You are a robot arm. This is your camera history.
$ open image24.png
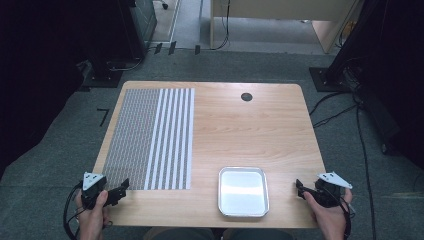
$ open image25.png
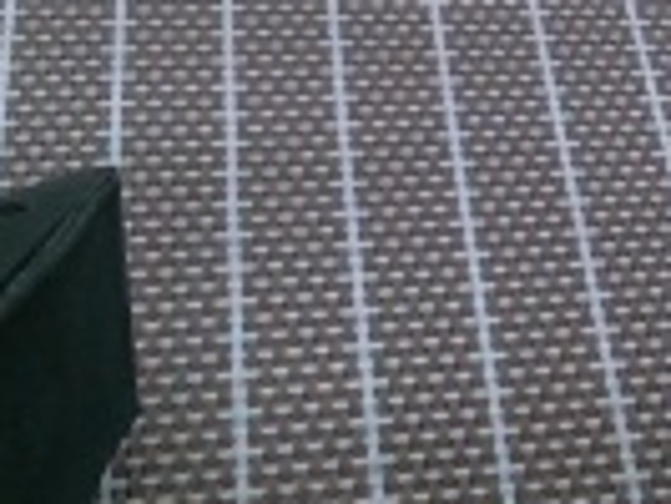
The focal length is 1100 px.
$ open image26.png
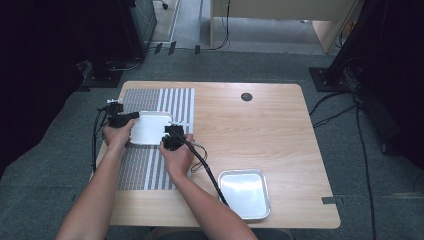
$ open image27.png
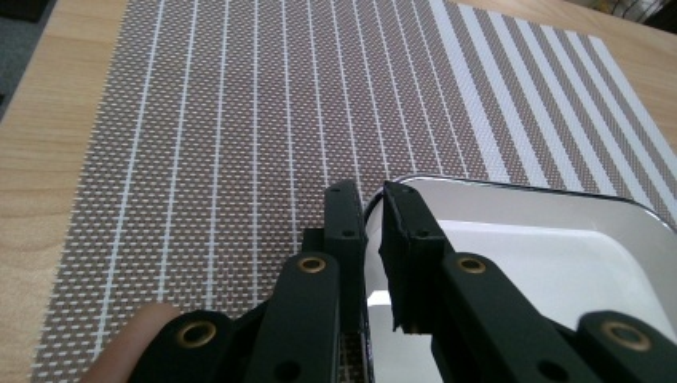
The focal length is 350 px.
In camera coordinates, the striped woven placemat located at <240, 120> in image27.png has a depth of 5.0 inches.
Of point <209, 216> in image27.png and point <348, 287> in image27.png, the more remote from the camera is point <209, 216> in image27.png.
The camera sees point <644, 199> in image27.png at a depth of 7.1 inches.
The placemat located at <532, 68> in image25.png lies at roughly 5.2 inches from the camera.
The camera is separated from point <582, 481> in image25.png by 4.3 inches.
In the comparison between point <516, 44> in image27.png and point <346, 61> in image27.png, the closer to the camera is point <346, 61> in image27.png.
